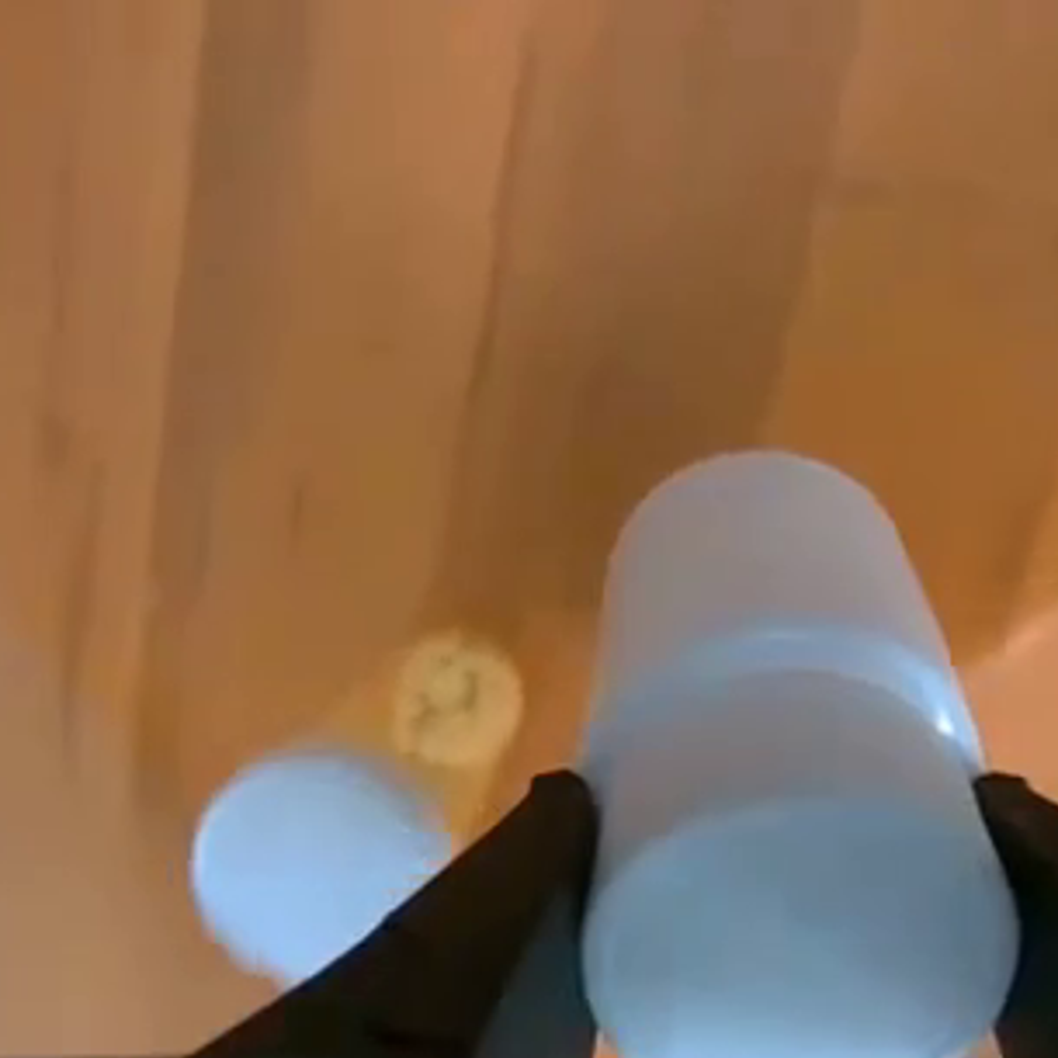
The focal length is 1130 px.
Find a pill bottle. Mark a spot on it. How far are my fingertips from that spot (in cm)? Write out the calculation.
Where the fingertips would meet: pixel (801, 819), depth ≈ 10.9 cm
Pill bottle: pixel (785, 789), depth ≈ 8.2 cm
Forward = object depth - fingertip depth = 8.2 - 10.9 = -2.7 cm
Right of the fingertips ≈ -0.4 cm
Down from the fingertips ≈ -0.7 cm
Total distance = √(forward² + right² + down²) = √((-2.7)² + (-0.4)² + (-0.7)²) = 2.8 cm
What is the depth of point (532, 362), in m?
0.156
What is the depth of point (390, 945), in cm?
7.2
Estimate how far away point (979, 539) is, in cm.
16.0
